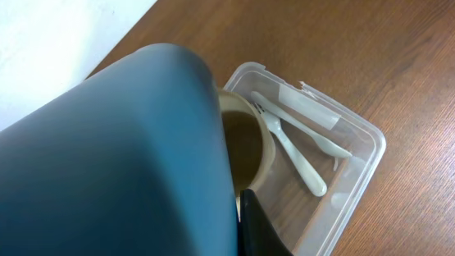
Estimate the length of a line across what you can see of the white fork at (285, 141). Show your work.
Physical size ≈ 14.0 cm
Opposite edges: (264, 110), (323, 195)
Size in the image = √((323 − 264)² + (195 − 110)²) = 103 px
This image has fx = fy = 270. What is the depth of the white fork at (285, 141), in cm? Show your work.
Depth = focal length × physical size ÷ size in the image = 270 × 14.0 ÷ 103 = 36.7 cm
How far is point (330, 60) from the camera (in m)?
0.41
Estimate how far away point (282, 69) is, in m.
0.42
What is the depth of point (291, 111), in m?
0.38
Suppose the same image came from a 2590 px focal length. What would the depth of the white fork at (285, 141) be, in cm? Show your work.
Depth = focal length × physical size ÷ size in the image = 2590 × 14.0 ÷ 103 = 352.0 cm
